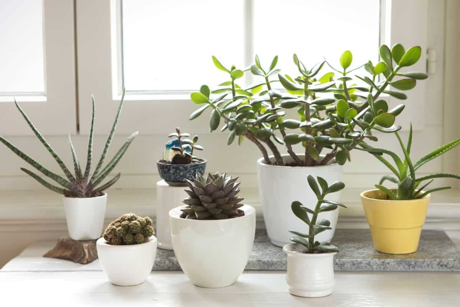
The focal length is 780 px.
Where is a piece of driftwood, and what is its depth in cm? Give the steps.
Position in the image: (74, 251)
Edge pixels: (43, 255), (97, 251)
Size in pixels = √((97 − 43)² + (255 − 251)²) = 54 px
Real size ≈ 10.7 cm
Distance = focal length × real size ÷ size in pixels = 780 × 10.7 ÷ 54 = 154.6 cm
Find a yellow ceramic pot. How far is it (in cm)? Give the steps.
Position in the image: (395, 221)
Edge pixels: (360, 193), (418, 240)
Size in pixels = √((418 − 360)² + (240 − 193)²) = 75 px
Real size ≈ 14.3 cm
Distance = focal length × real size ÷ size in pixels = 780 × 14.3 ÷ 75 = 148.7 cm
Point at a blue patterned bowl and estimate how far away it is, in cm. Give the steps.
Position in the image: (179, 171)
Edge pixels: (159, 173), (205, 169)
Size in pixels = √((205 − 159)² + (173 − 169)²) = 46 px
Real size ≈ 9.0 cm
Distance = focal length × real size ÷ size in pixels = 780 × 9.0 ÷ 46 = 152.6 cm
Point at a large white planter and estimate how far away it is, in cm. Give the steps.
Position in the image: (289, 192)
Edge pixels: (270, 240), (309, 166)
Size in pixels = √((309 − 270)² + (240 − 166)²) = 84 px
Real size ≈ 16.6 cm
Distance = focal length × real size ÷ size in pixels = 780 × 16.6 ÷ 84 = 154.1 cm
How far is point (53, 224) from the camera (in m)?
1.706
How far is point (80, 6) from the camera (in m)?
1.768
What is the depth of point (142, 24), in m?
1.869
